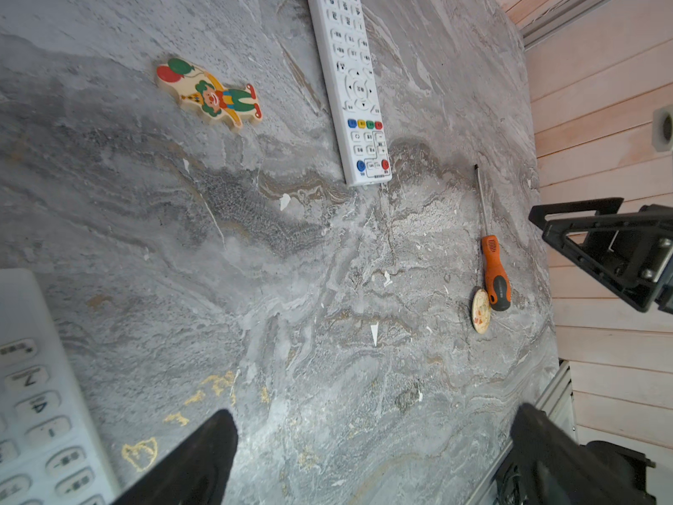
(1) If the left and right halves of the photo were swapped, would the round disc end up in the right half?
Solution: no
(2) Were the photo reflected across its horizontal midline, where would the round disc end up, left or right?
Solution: right
